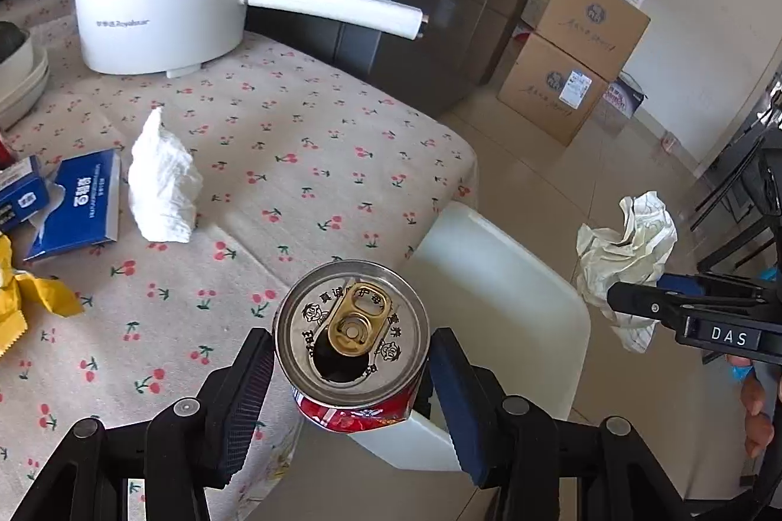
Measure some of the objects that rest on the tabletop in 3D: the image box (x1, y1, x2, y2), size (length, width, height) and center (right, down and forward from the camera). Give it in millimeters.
- crumpled white tissue: [128, 108, 203, 243]; [56, 42, 61]; [-135, -39, 179] mm

